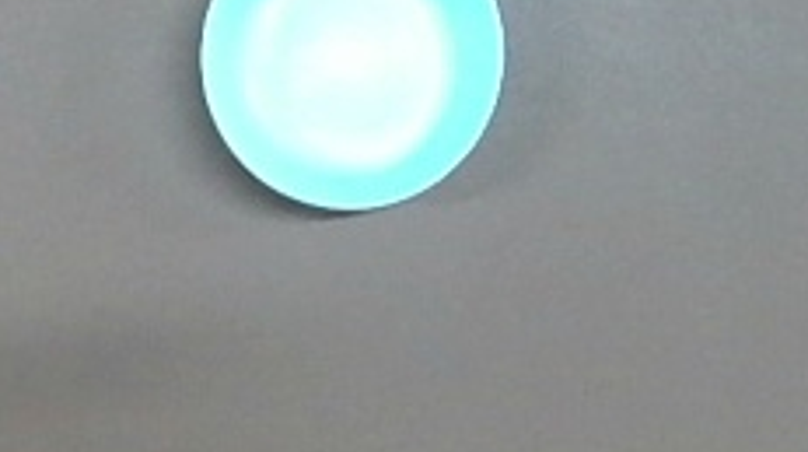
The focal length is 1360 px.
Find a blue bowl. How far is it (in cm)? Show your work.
Position in the image: (351, 54)
Endpoints: (201, 57), (505, 57)
Apparent size = 505 - 201 = 304 px
Real size ~ 12.4 cm
Depth = focal length * real size / apparent size = 1360 * 12.4 / 304 = 55.5 cm
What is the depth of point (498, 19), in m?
0.562
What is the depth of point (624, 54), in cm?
57.2
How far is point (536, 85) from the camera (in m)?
0.575
